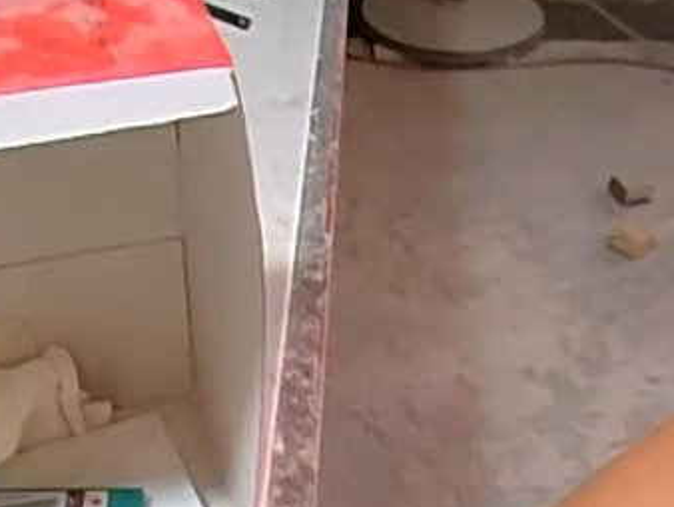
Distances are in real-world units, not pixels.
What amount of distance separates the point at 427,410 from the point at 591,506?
1.385 meters

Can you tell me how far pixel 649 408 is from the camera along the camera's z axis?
5.891ft

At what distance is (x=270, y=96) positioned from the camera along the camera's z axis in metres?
0.823

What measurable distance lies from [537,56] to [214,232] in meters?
2.427

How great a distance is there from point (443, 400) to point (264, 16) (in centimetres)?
92.4

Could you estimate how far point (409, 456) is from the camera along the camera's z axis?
1660 millimetres

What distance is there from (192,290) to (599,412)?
132.2 cm

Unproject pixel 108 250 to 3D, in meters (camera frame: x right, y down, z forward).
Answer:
(-0.102, -0.001, 0.516)

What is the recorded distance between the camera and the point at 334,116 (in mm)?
852

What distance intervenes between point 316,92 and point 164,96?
1.654ft

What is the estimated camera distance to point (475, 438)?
1.704 metres

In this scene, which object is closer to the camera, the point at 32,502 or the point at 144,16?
the point at 144,16

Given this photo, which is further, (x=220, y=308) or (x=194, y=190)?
(x=220, y=308)

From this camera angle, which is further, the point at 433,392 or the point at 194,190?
the point at 433,392

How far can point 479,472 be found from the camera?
1658 mm

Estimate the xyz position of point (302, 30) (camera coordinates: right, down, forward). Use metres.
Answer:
(-0.029, -0.179, 0.951)

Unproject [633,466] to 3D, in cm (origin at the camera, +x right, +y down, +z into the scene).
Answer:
(9.3, 6.6, 36.2)

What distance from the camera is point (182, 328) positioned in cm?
56.7

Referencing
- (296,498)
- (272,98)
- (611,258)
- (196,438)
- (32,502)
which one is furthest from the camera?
(611,258)

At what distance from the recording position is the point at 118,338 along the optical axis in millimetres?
559

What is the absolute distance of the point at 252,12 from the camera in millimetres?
945

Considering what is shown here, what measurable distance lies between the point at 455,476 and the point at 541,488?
12.1 cm

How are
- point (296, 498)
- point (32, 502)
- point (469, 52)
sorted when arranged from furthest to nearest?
point (469, 52) > point (296, 498) > point (32, 502)
